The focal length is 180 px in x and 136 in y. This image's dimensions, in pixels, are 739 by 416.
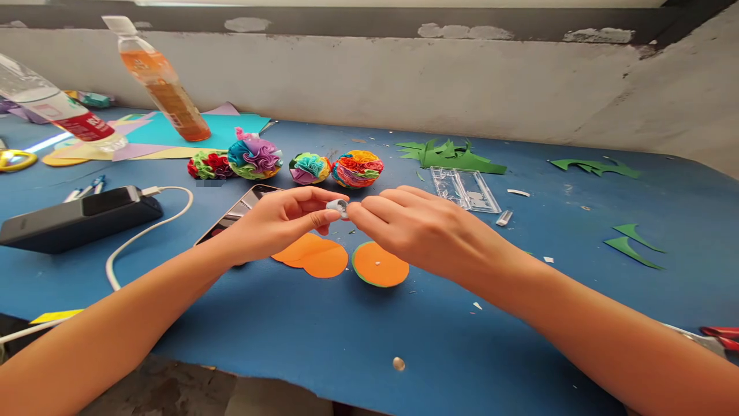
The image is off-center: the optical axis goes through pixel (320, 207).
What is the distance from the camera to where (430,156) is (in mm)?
358

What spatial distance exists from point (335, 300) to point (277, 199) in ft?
0.527

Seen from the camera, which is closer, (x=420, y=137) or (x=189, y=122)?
(x=189, y=122)

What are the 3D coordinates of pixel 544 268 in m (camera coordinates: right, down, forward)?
(0.141, 0.051, 0.115)

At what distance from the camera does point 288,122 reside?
495 millimetres

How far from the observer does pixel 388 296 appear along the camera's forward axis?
0.675ft

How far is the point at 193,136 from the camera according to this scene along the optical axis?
40.8 cm

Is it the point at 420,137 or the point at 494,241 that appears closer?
the point at 494,241

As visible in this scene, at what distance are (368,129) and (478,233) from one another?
463 millimetres

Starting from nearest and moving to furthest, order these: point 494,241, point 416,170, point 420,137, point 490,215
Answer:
1. point 494,241
2. point 490,215
3. point 416,170
4. point 420,137

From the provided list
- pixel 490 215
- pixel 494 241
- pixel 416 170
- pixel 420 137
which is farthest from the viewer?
pixel 420 137

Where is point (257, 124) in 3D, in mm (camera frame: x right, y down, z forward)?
(-162, -284, 479)

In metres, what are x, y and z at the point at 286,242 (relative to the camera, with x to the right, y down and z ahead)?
(-0.027, 0.039, 0.149)

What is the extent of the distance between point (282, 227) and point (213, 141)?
423mm

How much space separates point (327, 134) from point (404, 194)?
394 mm

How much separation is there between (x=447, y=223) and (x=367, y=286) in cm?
15.1

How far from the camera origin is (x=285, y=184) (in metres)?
0.338

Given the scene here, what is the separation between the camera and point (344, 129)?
18.65 inches

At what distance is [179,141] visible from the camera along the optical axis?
1.387ft

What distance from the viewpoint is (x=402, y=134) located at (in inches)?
18.08

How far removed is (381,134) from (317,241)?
397 millimetres

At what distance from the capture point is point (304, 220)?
157 millimetres

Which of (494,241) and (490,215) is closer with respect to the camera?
(494,241)
